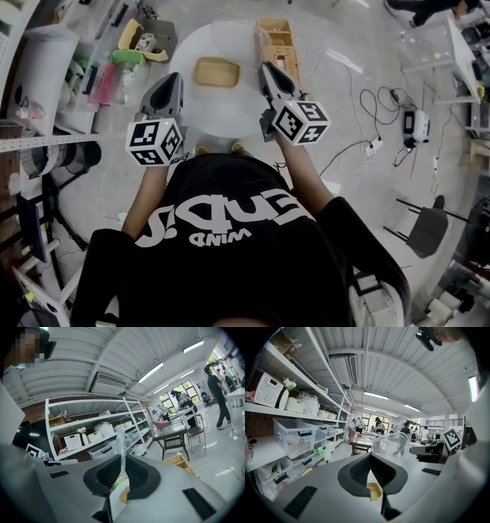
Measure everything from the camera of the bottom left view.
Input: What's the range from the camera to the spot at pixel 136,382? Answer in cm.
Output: 242.9
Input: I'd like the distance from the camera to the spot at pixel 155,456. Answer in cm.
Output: 139.4
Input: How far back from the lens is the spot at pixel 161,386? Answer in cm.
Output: 344.2
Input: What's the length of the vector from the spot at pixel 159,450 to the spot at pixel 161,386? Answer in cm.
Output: 427.0
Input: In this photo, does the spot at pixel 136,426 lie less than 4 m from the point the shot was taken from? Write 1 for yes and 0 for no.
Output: 1
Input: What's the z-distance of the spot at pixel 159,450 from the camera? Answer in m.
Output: 1.557
